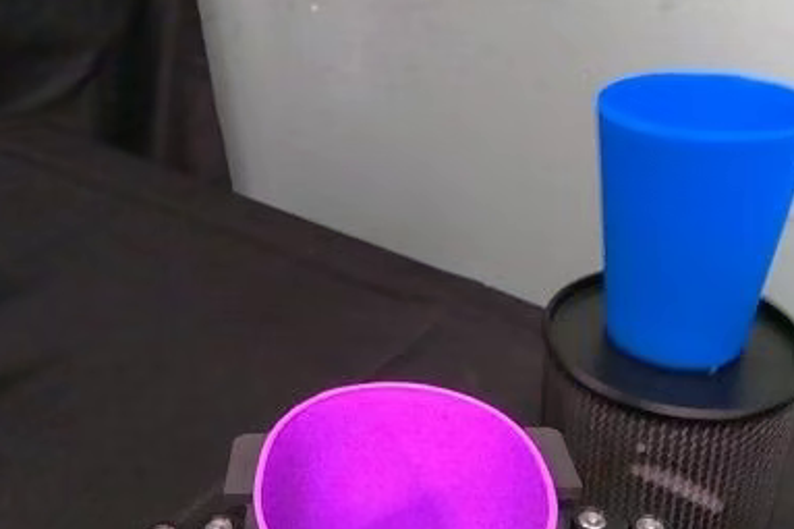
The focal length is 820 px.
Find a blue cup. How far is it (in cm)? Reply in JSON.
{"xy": [703, 152], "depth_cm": 21.8}
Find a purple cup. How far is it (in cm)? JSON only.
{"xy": [405, 500], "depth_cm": 16.7}
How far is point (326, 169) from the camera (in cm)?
99.4
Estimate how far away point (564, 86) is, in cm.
73.9
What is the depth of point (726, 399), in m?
0.240
